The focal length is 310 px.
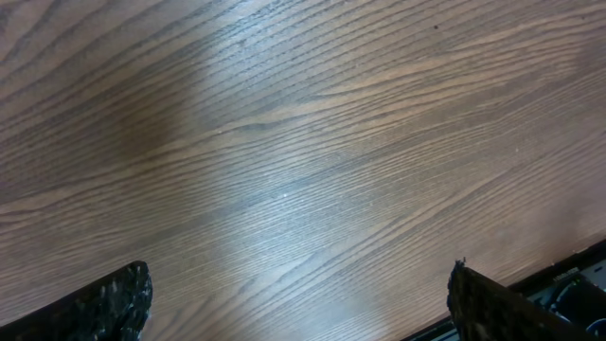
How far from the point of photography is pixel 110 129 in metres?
0.242

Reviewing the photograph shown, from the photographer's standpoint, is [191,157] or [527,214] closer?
[191,157]

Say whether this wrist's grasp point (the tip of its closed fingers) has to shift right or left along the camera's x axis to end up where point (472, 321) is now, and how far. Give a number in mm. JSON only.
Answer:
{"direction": "right", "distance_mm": 47}

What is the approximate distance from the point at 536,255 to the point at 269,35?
49.0cm

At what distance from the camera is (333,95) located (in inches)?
11.12

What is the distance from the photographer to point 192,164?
269mm

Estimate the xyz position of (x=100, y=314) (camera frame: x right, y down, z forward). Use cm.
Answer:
(-4.8, 3.4, 7.2)

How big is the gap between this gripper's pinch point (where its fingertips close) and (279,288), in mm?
269

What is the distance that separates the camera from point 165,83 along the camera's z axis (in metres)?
0.241

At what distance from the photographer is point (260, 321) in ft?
1.160

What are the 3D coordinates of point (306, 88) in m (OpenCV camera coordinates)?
(0.002, -0.073, 0.273)

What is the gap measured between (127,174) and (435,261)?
1.208 ft

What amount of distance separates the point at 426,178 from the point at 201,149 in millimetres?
242

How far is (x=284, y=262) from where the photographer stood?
33.4cm

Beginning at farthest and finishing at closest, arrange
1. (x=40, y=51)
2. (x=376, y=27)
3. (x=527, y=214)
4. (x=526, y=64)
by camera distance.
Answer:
(x=527, y=214), (x=526, y=64), (x=376, y=27), (x=40, y=51)

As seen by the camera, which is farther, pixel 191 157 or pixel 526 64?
pixel 526 64

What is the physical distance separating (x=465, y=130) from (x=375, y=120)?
11.3cm

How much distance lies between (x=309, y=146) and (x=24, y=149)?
0.740 ft

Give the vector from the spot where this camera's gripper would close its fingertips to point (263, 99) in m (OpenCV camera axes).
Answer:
(-0.034, -0.095, 0.171)

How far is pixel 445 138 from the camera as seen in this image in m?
0.334

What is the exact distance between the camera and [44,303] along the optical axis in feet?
0.907

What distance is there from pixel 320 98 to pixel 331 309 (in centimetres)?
25.6

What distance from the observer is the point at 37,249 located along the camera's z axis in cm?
25.8

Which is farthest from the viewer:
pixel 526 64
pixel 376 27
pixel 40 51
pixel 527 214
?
pixel 527 214

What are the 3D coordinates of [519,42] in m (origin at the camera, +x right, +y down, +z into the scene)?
(0.224, -0.134, 0.317)

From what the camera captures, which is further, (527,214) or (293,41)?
(527,214)

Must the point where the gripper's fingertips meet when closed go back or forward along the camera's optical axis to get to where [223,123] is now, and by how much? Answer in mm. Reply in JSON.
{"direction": "forward", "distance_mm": 169}
